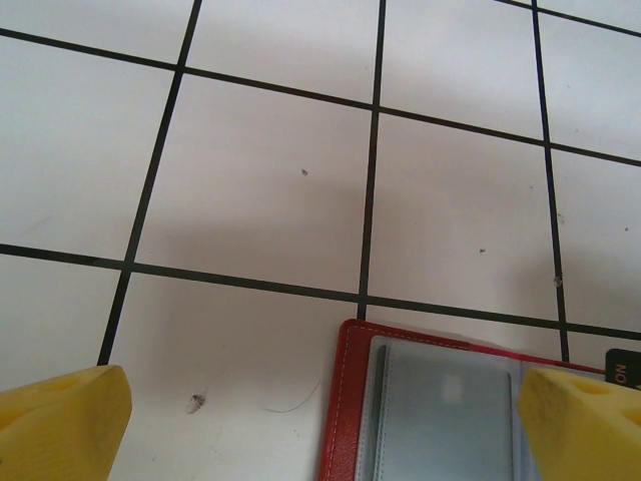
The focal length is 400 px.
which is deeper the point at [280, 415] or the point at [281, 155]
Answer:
point at [281, 155]
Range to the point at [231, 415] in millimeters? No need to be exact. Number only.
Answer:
152
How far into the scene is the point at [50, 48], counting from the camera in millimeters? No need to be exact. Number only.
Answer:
183
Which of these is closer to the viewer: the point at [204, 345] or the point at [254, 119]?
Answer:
point at [204, 345]
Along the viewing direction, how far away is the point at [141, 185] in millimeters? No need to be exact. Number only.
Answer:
172
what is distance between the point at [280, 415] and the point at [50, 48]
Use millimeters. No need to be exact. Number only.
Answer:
195
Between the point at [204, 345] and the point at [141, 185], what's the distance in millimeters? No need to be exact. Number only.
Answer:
74
